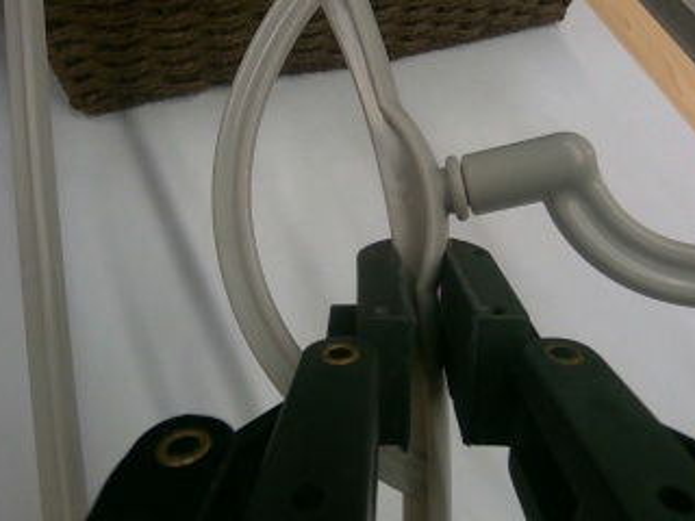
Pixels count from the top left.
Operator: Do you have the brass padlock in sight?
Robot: no
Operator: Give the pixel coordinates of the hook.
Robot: (609,218)
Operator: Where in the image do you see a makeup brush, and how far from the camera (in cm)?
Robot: no makeup brush in this image
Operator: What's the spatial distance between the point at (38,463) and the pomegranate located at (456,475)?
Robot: pomegranate not found
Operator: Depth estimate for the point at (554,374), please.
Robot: ~6.5 cm
